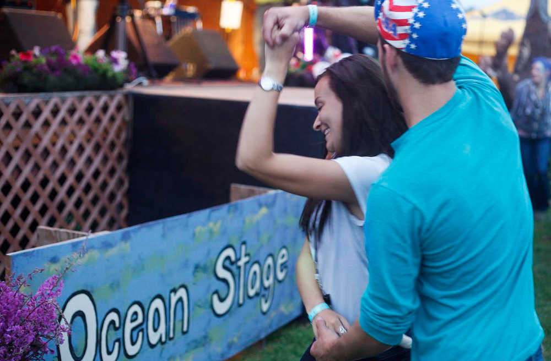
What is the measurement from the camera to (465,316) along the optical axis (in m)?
1.06

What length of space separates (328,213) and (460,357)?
1.70ft

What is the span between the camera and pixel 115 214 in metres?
5.55

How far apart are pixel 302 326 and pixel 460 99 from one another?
313 cm

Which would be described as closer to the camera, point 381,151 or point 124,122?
point 381,151

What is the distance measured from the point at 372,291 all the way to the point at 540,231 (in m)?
6.16

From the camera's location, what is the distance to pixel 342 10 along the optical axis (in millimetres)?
1511

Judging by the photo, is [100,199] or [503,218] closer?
[503,218]

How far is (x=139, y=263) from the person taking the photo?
2523 mm

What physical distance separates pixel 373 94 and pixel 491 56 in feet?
28.0

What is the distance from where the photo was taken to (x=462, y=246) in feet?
3.39

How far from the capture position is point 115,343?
2.42 metres

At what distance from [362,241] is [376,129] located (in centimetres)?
28

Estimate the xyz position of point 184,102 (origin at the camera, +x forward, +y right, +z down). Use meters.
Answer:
(5.19, -0.83, -0.71)

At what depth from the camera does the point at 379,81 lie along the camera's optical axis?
1.42m

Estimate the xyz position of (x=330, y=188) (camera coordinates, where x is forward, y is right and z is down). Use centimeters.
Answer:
(131, 13, 2)

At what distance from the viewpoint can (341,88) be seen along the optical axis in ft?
4.62

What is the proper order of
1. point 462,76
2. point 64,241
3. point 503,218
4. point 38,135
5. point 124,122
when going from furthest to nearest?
point 124,122 → point 38,135 → point 64,241 → point 462,76 → point 503,218

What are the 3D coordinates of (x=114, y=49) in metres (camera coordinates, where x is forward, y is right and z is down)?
(7.21, -2.04, -1.66)

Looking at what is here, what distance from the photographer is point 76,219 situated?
505 centimetres

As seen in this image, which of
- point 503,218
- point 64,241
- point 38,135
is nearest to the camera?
point 503,218

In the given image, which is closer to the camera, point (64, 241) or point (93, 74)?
point (64, 241)

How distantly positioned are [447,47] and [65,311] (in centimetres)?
173
